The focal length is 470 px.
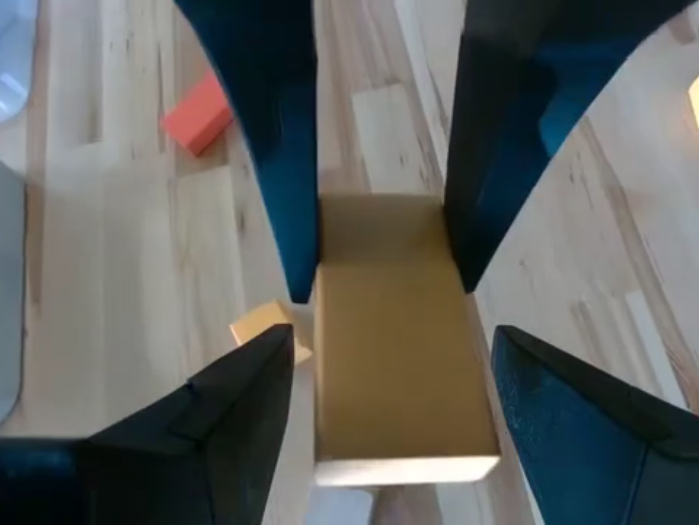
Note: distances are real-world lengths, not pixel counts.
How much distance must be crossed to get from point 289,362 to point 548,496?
5.4 cm

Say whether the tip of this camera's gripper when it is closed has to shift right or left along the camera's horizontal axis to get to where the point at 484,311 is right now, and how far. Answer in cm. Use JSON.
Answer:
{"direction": "right", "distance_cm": 6.1}

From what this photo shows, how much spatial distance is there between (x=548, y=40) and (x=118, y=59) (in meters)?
0.367

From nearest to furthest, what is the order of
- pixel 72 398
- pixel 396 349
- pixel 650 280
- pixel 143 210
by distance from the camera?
1. pixel 396 349
2. pixel 650 280
3. pixel 72 398
4. pixel 143 210

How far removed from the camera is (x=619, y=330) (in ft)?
0.793

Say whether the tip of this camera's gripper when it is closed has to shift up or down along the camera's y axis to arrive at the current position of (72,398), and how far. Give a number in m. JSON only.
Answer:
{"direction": "down", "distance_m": 0.060}

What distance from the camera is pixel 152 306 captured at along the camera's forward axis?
0.287 meters

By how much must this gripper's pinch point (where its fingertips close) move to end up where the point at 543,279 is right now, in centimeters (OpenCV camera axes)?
(9.4, -1.1, 14.7)

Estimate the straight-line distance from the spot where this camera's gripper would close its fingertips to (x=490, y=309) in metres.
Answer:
0.160

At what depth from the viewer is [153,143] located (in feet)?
1.064

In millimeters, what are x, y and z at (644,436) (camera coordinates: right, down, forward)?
(38, 22, 59)

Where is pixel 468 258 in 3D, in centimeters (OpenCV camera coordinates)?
(2.6, -0.1, 10.1)

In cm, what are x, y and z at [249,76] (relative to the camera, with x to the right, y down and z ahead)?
(-1.3, -2.5, 6.4)

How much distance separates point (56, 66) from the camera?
0.360m

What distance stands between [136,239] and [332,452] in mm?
267

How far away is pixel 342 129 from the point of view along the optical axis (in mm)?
305

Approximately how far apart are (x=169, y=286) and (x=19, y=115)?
7.54 inches

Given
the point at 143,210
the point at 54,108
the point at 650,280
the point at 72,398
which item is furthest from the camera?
the point at 54,108

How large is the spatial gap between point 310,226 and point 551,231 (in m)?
0.216

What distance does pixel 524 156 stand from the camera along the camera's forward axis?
3.32 inches

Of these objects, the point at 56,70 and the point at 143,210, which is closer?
the point at 143,210

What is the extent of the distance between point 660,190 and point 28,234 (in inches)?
15.53

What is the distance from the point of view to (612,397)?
0.229ft

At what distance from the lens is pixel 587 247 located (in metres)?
0.257

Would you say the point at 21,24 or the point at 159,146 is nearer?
the point at 159,146

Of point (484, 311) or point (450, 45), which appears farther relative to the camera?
point (450, 45)

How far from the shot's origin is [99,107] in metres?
0.342
